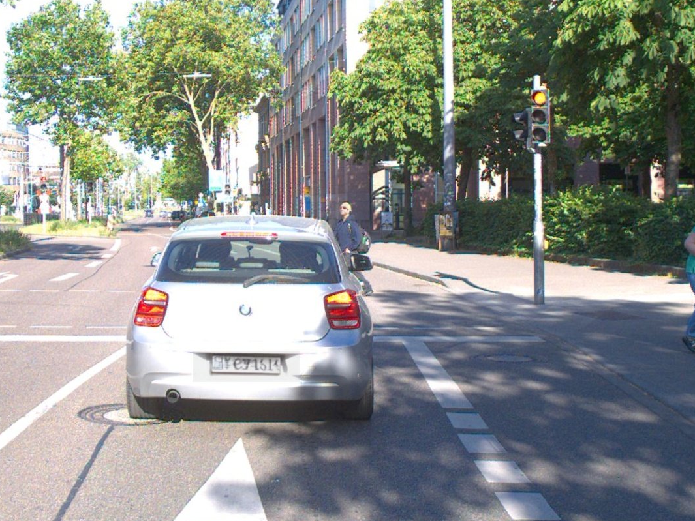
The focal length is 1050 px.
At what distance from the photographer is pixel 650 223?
22.5 meters

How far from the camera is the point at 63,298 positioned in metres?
17.2

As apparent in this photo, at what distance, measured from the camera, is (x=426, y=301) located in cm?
1764

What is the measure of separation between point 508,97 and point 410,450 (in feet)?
87.2

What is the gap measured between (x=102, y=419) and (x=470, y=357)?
4.65 m

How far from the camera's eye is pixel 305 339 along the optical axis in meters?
6.98

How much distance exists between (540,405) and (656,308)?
788 cm

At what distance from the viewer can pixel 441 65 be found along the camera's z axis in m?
38.4

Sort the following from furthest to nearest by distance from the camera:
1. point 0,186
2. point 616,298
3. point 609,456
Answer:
point 0,186 → point 616,298 → point 609,456

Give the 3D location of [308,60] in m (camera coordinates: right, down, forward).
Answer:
(-2.91, -14.30, 78.72)

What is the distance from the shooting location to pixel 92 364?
9.88 m

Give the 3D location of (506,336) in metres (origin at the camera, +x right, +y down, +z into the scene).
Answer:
(1.91, 0.87, 12.92)

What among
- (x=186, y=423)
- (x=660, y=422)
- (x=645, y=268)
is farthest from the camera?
(x=645, y=268)

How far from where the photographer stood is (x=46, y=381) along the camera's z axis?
884 centimetres

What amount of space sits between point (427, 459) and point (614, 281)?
48.8 ft

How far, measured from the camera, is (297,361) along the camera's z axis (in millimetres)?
6917

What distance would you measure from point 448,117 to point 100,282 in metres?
17.4

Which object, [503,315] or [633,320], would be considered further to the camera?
[503,315]

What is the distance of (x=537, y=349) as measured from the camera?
38.4ft

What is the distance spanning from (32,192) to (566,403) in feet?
171

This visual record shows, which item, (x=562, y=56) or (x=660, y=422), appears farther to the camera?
(x=562, y=56)

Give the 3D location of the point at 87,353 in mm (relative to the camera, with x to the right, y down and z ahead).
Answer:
(-2691, 919, 10810)

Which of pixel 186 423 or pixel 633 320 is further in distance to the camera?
pixel 633 320
